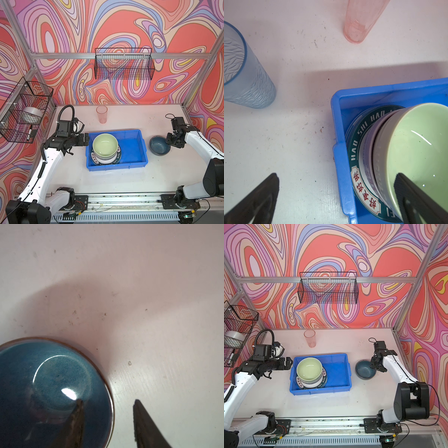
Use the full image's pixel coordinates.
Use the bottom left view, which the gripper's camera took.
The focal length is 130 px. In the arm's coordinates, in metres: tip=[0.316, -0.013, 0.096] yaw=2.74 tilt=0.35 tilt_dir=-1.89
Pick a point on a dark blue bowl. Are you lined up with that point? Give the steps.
Dark blue bowl: pixel (38, 392)
Where the gripper would land: (109, 365)
Gap right in the image ≈ -0.096 m
Gap up in the image ≈ -0.032 m
Image right, in the arm's axes = (cos(yaw), sin(yaw)) = (cos(2.74), sin(2.74)) = (-0.920, 0.391)
Image up, in the arm's axes = (-sin(yaw), cos(yaw)) = (-0.391, -0.920)
Move = gap right × image right + gap up × image up = -0.096 × (-0.920, 0.391) + (-0.032) × (-0.391, -0.920) = (0.101, -0.008) m
Goal = tip + move = (0.316, -0.013) + (0.101, -0.008) = (0.417, -0.021) m
Length of the move = √(0.101² + (-0.008)²) = 0.101 m
Lined up (within 0.02 m)? 0.101 ≥ 0.02, so no
